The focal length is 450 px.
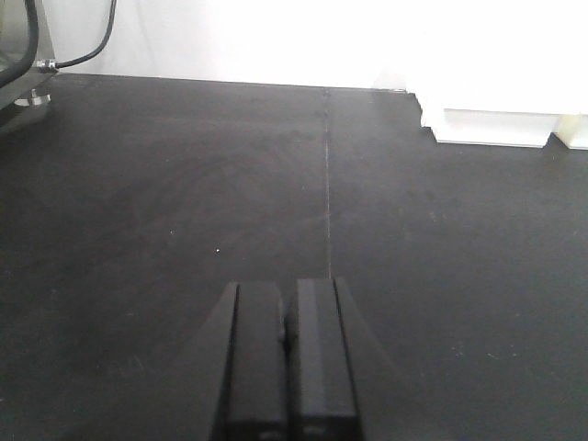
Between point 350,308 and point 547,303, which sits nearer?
point 350,308

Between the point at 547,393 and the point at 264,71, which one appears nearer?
the point at 547,393

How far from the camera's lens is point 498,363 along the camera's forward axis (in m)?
0.288

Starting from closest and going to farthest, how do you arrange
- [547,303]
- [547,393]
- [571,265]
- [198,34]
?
[547,393] < [547,303] < [571,265] < [198,34]

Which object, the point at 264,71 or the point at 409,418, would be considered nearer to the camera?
the point at 409,418

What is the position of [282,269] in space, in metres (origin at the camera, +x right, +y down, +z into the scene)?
(-0.002, 0.056, 0.359)

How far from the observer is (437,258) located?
1.230 feet

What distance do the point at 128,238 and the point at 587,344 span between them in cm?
35.1

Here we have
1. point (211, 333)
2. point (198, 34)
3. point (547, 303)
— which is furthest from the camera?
point (198, 34)

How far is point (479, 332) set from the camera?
31.0 centimetres

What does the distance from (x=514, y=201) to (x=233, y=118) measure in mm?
360

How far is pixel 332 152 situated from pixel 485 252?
8.45 inches

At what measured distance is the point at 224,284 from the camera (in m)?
0.342

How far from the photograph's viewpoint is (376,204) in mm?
444

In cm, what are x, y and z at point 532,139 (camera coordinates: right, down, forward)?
(29.9, -7.2, 55.2)

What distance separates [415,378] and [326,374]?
0.750 ft

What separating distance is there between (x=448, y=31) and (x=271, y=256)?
19.94 inches

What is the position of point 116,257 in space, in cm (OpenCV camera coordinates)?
(-13.5, 4.7, 36.5)

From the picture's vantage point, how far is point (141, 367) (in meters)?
0.278

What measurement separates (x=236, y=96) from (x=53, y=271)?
1.339 ft

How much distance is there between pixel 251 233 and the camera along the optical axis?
397 millimetres

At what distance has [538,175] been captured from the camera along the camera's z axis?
1.645 feet

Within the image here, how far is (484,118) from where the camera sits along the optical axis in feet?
1.768
